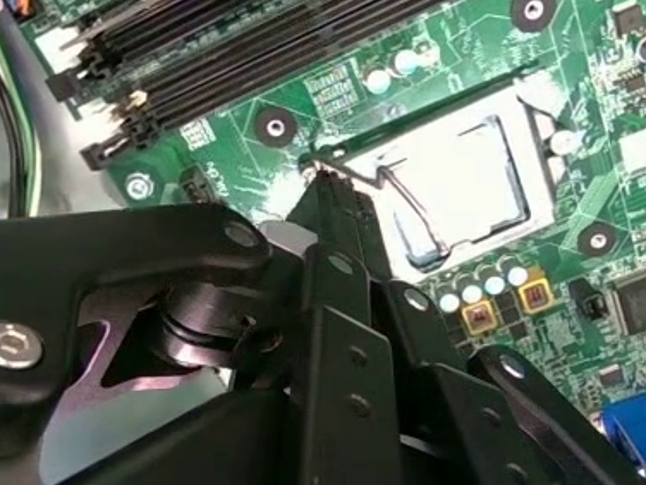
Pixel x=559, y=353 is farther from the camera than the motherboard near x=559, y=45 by 5 centimeters.
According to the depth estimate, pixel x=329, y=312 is 10 centimeters from the camera.
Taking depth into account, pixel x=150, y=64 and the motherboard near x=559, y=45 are 11 centimeters apart.
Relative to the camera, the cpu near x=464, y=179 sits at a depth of 20 centimeters.
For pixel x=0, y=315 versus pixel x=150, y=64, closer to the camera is pixel x=0, y=315.
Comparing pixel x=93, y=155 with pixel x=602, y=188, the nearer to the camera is pixel x=93, y=155.
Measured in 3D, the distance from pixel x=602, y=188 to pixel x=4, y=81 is 17 centimeters.
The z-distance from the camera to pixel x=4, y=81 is 18 centimeters.
